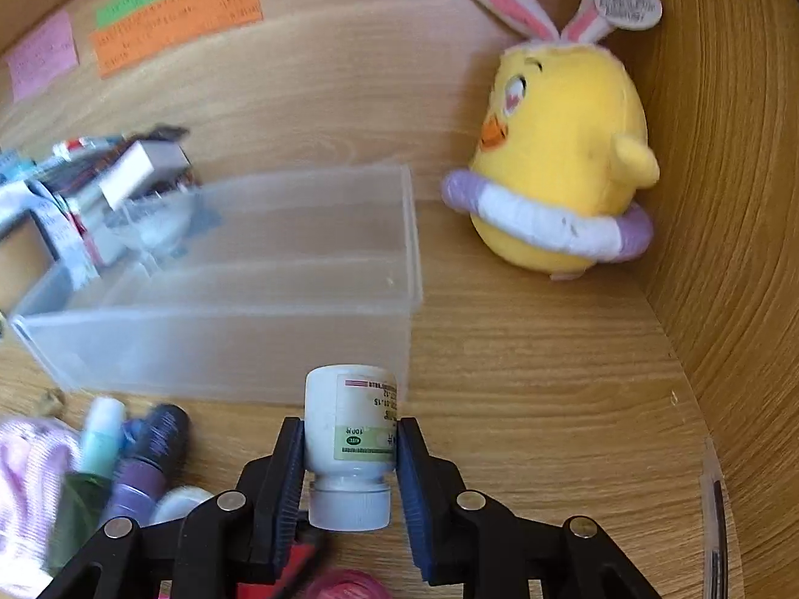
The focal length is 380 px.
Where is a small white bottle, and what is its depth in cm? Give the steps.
Position in the image: (352, 402)
Opposite edges: (305, 448), (394, 448)
Size in the image = 394 - 305 = 89 px
Actual size ≈ 2.6 cm
Depth = focal length · actual size / size in the image = 380 · 2.6 / 89 = 11.1 cm
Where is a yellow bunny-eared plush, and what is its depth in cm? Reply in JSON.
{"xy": [565, 130], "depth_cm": 16.5}
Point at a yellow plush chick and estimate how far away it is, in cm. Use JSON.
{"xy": [561, 161], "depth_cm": 17.3}
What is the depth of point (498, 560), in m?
0.057
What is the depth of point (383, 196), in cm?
26.5
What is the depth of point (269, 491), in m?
0.083
